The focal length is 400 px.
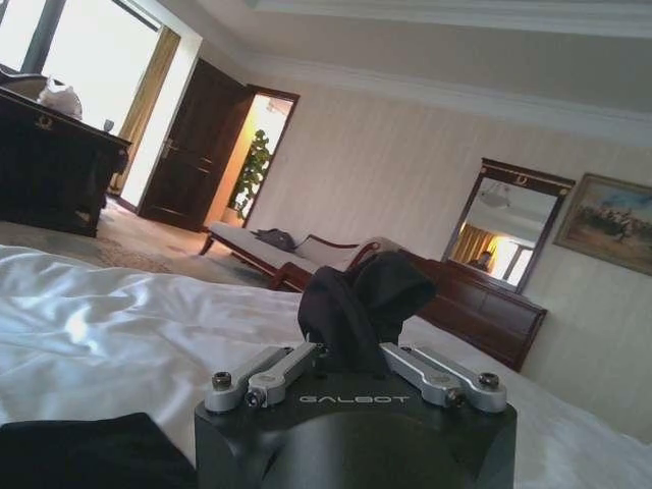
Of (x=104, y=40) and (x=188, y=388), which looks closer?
(x=188, y=388)

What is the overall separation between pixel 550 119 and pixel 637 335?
1.813 metres

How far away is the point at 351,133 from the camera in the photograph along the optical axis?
14.199 ft

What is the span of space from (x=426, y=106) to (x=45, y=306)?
3.987 metres

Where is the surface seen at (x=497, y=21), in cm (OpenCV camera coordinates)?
(118.8, -152.7, 267.9)

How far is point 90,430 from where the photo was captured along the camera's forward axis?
33.2cm

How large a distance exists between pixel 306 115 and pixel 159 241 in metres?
2.204

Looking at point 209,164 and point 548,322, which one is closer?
point 548,322

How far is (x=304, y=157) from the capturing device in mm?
4600

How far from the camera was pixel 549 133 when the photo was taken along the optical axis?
3333 mm

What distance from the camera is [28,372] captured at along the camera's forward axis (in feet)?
1.237

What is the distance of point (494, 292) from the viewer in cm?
291.8

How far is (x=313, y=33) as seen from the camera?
3949mm

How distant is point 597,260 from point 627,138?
0.974m

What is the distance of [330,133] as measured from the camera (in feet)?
14.672

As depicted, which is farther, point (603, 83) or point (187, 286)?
point (603, 83)

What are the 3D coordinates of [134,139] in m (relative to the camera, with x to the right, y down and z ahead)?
(-2.298, -1.332, 4.878)

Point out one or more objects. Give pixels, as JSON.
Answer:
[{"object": "black cloth", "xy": [358, 305]}]
